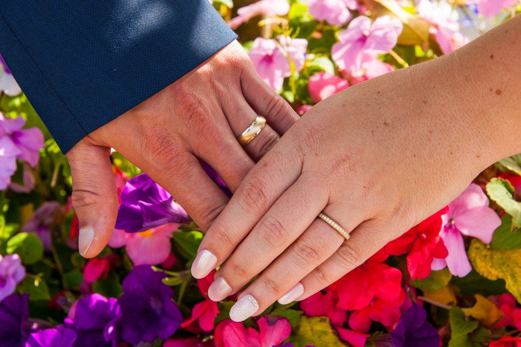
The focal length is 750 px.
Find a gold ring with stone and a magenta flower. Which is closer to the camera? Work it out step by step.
Gold ring with stone: pixel (334, 225), depth ~ 37.6 cm
Magenta flower: pixel (466, 225), depth ~ 42.1 cm
Comparison: 37.6 < 42.1
Closer: gold ring with stone
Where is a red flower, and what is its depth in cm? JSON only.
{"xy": [421, 245], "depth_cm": 40.1}
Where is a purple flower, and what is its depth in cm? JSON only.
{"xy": [147, 206], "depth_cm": 41.5}
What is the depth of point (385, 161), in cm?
36.5
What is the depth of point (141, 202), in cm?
41.2
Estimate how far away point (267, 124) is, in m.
0.421
